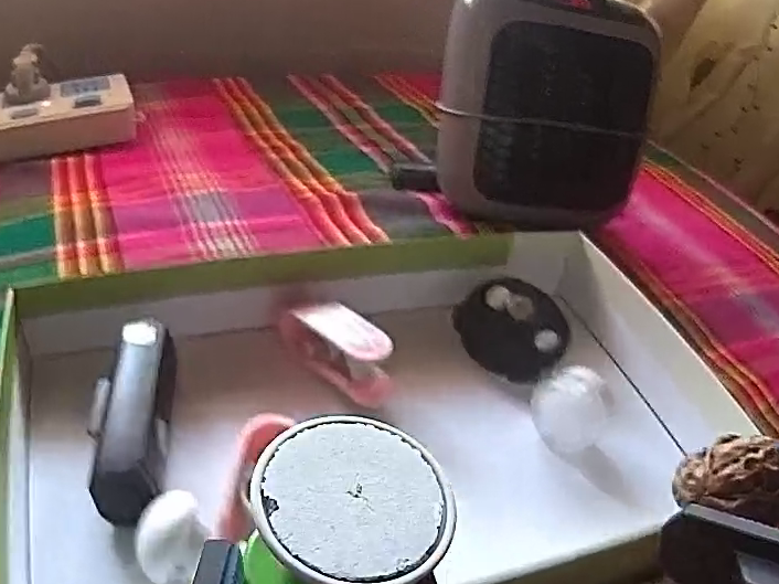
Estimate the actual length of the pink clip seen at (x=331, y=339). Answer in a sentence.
My estimate is 4.4 cm.
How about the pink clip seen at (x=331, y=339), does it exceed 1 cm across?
Yes.
